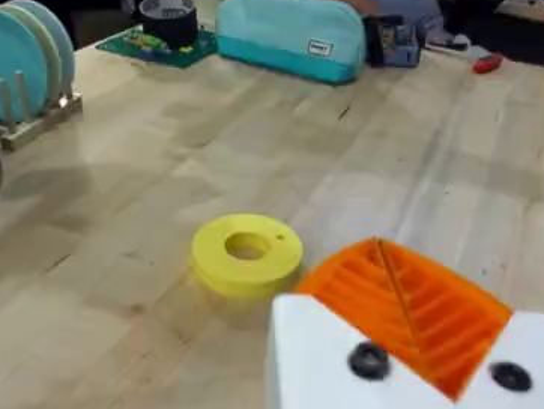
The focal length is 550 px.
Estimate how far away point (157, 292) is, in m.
0.409
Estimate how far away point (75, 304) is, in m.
0.395
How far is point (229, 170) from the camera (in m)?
0.559
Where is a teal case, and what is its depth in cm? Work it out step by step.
Position in the image: (292, 33)
Edge pixels: (217, 18), (365, 48)
Apparent size = √((365 - 217)² + (48 - 18)²) = 151 px
Physical size ≈ 22.5 cm
Distance = focal length × physical size / apparent size = 550 × 22.5 / 151 = 82.0 cm
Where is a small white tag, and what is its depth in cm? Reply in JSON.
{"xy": [319, 48], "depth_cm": 74.8}
